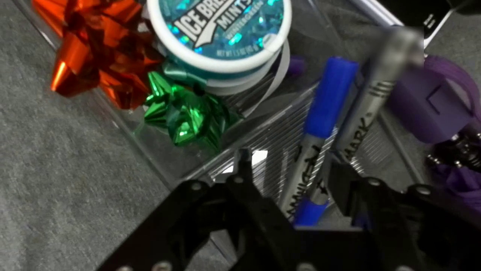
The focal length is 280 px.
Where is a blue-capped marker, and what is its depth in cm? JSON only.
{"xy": [316, 137], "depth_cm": 16.1}
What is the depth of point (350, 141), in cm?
16.6
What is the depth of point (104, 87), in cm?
14.2
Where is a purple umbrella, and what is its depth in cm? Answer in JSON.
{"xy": [425, 113], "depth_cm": 19.4}
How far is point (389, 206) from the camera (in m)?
0.10
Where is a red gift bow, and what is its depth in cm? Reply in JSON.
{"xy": [102, 48], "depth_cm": 13.1}
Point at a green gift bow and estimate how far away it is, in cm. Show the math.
Location: (191, 113)
Edges: (145, 100), (224, 132)
Size in pixels = √((224 − 145)² + (132 − 100)²) = 85 px
Physical size ≈ 5.1 cm
Depth = focal length × physical size ÷ size in pixels = 280 × 5.1 ÷ 85 = 16.8 cm
